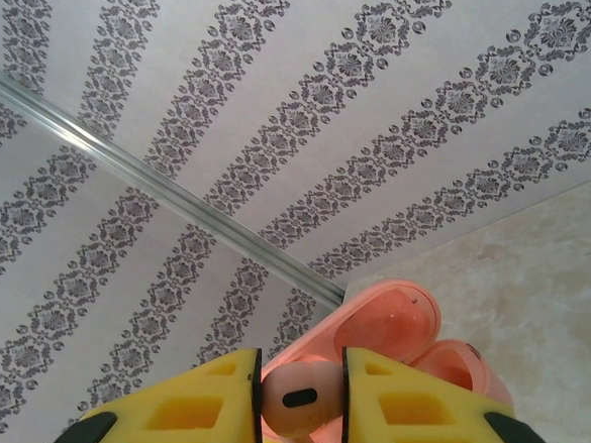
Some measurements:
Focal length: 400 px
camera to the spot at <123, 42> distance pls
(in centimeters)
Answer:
I'd say 57.8 cm.
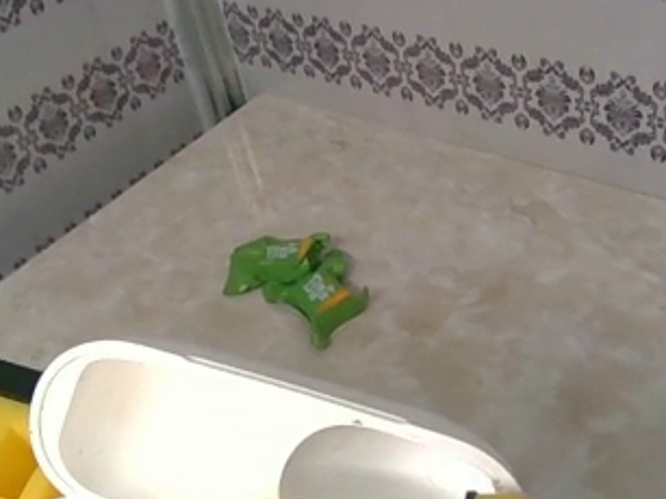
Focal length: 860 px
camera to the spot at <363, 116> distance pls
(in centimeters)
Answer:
I'd say 83.9 cm.
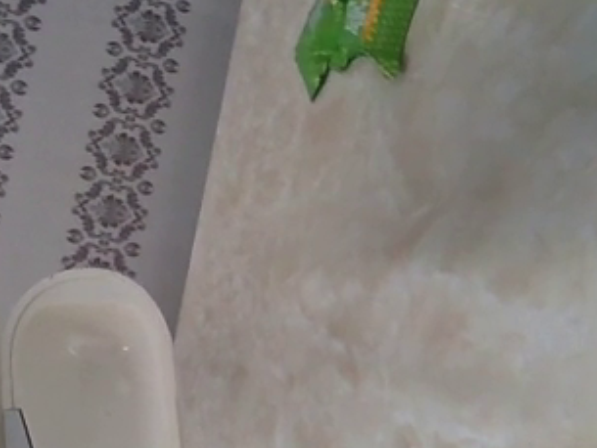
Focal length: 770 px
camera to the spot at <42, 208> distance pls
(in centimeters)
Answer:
I'd say 68.7 cm.
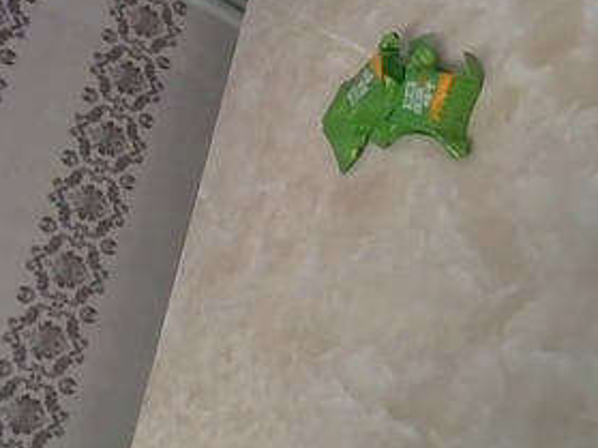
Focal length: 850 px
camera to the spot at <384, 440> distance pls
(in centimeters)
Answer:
I'd say 43.5 cm.
